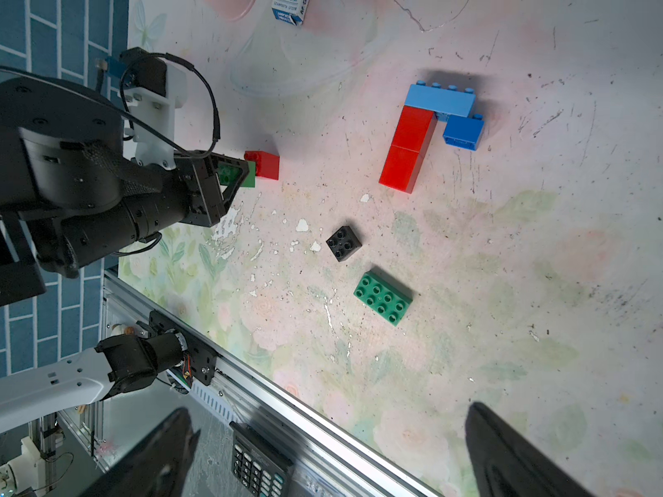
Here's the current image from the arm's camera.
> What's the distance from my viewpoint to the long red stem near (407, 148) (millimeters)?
about 302 millimeters
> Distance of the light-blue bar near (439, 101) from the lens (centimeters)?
about 28.5 centimeters
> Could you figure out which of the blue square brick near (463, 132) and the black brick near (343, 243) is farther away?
the black brick
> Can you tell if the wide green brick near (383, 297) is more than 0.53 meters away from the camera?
no
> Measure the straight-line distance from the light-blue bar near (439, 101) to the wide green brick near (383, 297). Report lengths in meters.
about 0.203 meters
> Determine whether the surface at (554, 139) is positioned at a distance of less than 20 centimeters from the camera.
no
